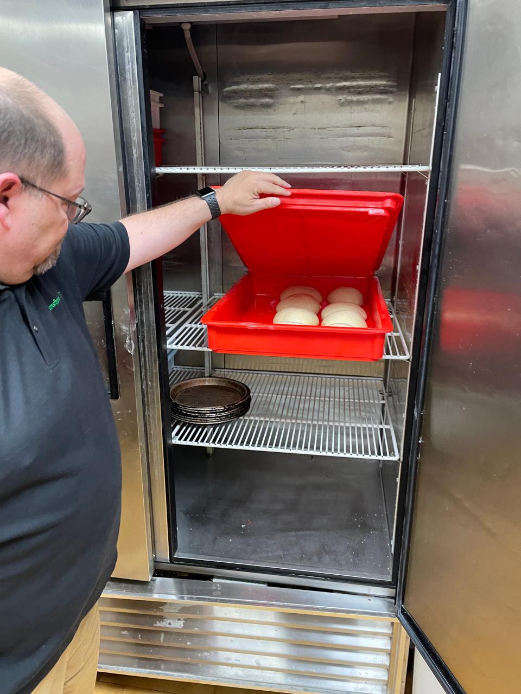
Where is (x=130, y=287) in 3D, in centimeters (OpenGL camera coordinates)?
(-32, 15, -121)

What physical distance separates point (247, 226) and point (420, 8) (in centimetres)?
63

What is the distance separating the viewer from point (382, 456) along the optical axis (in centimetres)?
136

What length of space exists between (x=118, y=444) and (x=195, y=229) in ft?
1.89

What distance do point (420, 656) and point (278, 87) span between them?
71.8 inches

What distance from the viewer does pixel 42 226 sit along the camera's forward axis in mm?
809

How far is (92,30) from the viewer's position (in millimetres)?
1036

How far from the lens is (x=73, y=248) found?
1.06m

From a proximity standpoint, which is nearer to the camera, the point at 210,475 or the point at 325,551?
the point at 325,551

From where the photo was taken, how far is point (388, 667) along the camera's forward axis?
1.35 m

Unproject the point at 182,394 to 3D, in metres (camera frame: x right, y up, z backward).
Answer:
(-0.28, -0.17, -1.76)

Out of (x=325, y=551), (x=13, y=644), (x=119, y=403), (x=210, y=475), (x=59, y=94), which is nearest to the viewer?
(x=13, y=644)

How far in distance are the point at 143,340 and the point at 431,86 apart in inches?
37.7

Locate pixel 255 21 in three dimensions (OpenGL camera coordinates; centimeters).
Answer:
(-2, 110, -164)

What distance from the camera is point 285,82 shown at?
1.67 m

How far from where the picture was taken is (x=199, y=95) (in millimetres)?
1698

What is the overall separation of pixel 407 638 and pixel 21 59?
170 centimetres

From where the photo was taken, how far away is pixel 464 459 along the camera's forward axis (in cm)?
102

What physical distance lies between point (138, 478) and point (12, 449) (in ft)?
2.00

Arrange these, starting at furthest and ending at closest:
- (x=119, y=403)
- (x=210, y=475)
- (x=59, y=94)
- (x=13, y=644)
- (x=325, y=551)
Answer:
(x=210, y=475) → (x=325, y=551) → (x=119, y=403) → (x=59, y=94) → (x=13, y=644)

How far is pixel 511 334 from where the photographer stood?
859 millimetres

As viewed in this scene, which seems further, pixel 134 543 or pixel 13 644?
pixel 134 543

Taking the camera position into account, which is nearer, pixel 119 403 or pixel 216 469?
pixel 119 403
